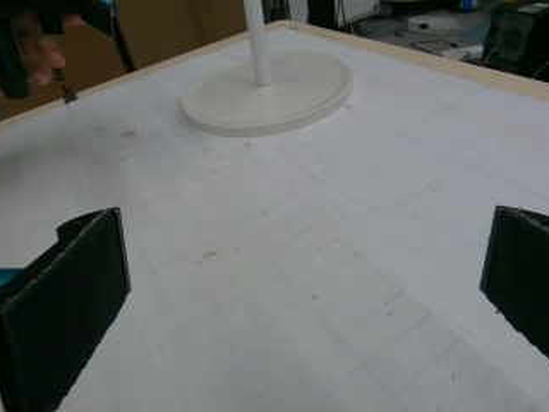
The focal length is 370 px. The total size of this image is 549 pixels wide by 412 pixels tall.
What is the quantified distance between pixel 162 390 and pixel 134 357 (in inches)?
1.14

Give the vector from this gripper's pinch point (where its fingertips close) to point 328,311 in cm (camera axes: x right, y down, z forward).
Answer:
(2.6, 5.6, 10.8)

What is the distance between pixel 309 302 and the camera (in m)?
0.227

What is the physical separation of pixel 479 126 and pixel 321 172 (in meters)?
0.153

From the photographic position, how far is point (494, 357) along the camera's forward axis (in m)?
0.188

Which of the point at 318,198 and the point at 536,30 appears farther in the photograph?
the point at 536,30

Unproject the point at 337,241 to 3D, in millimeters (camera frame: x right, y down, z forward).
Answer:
(43, 24, 261)

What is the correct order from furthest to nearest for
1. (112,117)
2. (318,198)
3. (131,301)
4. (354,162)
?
(112,117)
(354,162)
(318,198)
(131,301)

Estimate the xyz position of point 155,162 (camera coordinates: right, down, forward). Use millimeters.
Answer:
(-122, -45, 378)

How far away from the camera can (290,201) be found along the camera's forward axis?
0.984ft

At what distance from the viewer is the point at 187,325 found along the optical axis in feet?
0.746

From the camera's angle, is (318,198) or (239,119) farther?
(239,119)

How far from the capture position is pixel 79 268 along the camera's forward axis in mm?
68

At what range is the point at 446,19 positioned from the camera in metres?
2.491

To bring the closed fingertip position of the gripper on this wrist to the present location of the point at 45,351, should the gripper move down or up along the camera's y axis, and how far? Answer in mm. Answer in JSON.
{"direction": "down", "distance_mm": 17}

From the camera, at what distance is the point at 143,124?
17.66 inches

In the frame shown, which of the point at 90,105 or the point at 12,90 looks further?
the point at 90,105

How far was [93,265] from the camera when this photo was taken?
0.238 feet

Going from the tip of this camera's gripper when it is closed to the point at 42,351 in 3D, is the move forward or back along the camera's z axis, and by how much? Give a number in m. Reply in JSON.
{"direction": "back", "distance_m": 0.055}

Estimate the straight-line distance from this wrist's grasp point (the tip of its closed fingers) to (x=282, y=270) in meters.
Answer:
0.141

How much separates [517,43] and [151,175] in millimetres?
1575

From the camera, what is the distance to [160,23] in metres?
1.839

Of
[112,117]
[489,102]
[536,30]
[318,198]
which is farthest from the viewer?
[536,30]

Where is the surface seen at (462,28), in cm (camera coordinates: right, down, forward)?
(116.3, -110.1, 232.7)

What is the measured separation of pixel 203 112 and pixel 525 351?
360mm

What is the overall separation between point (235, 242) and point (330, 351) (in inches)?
4.18

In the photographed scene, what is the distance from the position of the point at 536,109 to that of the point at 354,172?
18.8cm
